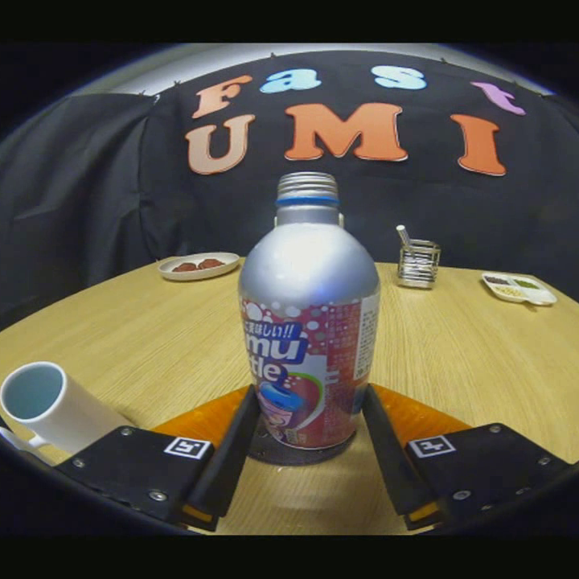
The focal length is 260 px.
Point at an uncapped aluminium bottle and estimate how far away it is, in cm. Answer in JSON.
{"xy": [309, 322], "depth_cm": 10.0}
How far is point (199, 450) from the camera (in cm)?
6.8
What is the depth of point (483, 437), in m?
0.06
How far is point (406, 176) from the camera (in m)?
0.64
